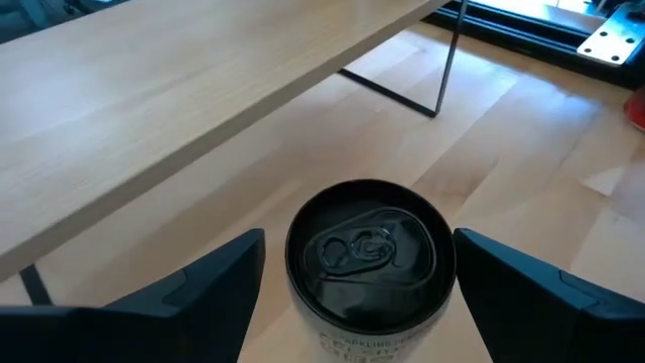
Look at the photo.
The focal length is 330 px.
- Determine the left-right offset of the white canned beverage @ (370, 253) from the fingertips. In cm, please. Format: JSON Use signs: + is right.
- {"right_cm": 0.4}
